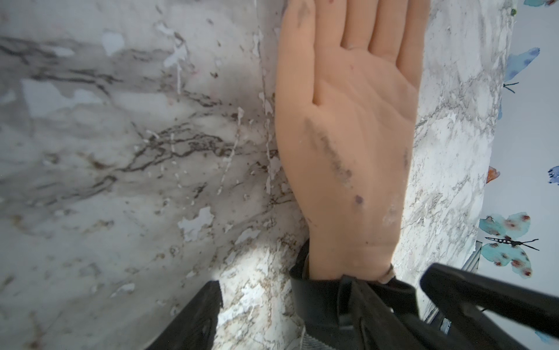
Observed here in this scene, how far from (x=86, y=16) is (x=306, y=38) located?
0.08 meters

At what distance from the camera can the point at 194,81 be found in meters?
0.08

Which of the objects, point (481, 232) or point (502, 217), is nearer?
point (502, 217)

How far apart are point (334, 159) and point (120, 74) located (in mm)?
88

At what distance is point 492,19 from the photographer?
30.6cm

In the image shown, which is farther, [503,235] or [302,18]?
[503,235]

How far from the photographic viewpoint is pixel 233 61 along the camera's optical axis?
3.53 inches

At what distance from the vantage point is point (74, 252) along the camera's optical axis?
68mm

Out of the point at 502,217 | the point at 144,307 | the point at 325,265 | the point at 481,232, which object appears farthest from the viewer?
the point at 481,232

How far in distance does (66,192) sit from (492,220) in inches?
31.69

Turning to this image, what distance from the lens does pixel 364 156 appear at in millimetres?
100

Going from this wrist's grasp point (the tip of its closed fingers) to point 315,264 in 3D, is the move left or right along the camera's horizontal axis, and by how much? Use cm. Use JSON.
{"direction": "right", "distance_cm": 1.9}

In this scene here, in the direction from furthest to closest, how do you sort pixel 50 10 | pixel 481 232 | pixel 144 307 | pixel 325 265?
pixel 481 232, pixel 325 265, pixel 144 307, pixel 50 10

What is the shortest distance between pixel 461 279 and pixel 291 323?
0.11 metres

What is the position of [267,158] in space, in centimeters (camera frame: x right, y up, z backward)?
(-0.8, 1.0, -10.7)

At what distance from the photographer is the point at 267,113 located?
10.4 centimetres

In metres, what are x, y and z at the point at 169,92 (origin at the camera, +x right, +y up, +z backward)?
(-0.044, 0.032, -0.077)

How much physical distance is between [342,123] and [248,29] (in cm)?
6.1

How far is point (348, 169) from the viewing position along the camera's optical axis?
9.4 cm

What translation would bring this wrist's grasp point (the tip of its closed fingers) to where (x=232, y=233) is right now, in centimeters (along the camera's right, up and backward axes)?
(-2.6, 2.4, -0.7)

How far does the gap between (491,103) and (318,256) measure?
516 millimetres

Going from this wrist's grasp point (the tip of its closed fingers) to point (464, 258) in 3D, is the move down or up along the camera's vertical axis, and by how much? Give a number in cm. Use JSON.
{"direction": "down", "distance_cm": 12.5}

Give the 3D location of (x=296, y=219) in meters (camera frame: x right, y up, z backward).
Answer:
(0.010, -0.025, -0.127)

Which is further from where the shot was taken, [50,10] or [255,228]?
[255,228]

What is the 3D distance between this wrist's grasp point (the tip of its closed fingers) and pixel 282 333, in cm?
6.3

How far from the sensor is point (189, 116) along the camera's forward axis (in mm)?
83

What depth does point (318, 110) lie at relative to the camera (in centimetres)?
9.1
